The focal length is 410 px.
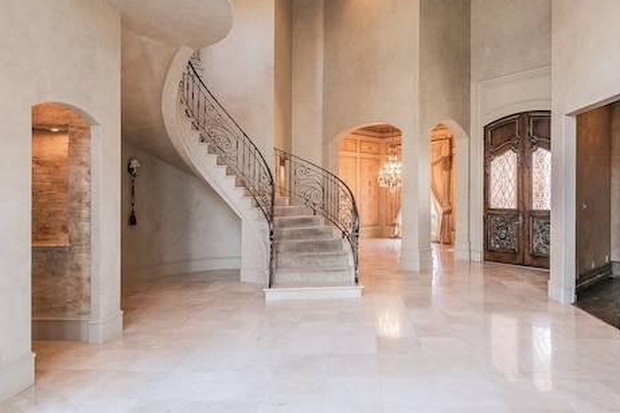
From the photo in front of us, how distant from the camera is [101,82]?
12.9ft

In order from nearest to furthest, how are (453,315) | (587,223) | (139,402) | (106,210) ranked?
1. (139,402)
2. (106,210)
3. (453,315)
4. (587,223)

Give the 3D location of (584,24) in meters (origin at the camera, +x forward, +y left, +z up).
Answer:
(4.81, -3.29, 2.18)

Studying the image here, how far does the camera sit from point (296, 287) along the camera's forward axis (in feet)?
19.3

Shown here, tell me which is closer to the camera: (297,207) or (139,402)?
(139,402)

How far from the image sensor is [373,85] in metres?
8.33

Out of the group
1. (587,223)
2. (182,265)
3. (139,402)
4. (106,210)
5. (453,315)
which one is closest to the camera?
(139,402)

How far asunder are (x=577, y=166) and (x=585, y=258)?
1622 mm

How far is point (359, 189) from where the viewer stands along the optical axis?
1353 cm

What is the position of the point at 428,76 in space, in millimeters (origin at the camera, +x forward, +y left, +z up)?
(7728, -2264, 2507)

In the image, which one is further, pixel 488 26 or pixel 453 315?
pixel 488 26

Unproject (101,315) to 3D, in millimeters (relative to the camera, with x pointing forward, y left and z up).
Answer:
(4117, 2059, -1067)

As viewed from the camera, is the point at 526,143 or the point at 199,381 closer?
the point at 199,381

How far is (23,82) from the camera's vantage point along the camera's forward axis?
120 inches

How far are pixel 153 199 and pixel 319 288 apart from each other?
3668 mm

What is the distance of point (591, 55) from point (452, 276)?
4022 mm

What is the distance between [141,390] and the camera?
3.15 metres

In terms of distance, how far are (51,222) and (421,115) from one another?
242 inches

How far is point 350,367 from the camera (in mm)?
3521

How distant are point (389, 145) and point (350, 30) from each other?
590 cm

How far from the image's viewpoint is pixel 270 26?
7459mm

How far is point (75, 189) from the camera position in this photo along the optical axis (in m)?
4.10

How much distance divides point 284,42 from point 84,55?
535 centimetres
